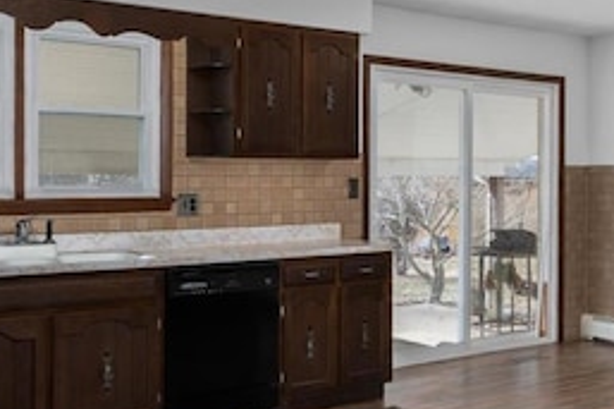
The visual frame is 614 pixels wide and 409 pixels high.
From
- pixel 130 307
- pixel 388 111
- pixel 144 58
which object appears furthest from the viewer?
pixel 388 111

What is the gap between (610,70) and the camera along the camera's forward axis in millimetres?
6525

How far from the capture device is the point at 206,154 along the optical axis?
480 cm

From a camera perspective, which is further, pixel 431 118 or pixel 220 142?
pixel 431 118

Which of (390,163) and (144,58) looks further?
(390,163)

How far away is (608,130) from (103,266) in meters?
4.22

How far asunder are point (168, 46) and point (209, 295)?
4.59ft

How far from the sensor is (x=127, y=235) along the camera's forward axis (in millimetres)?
4590

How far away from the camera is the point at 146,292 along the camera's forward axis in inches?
161

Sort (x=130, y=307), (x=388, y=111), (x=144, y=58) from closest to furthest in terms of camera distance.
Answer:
(x=130, y=307) → (x=144, y=58) → (x=388, y=111)

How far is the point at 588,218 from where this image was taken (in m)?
6.69

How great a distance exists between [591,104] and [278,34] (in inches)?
121

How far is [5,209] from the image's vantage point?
430cm

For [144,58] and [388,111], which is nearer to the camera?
[144,58]

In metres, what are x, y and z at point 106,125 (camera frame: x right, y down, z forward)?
(-1.04, -0.42, 4.68)

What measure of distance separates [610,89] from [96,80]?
12.8 ft

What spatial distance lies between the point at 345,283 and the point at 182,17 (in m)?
1.63

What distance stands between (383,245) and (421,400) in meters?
0.97

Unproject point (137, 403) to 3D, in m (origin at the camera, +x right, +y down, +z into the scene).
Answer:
(-0.76, 0.90, 4.08)

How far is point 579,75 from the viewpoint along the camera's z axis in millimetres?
6657

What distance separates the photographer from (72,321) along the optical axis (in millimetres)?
3891

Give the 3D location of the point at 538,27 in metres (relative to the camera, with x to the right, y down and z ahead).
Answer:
(1.70, -1.30, 6.25)

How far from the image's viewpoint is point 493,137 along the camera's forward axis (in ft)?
20.4
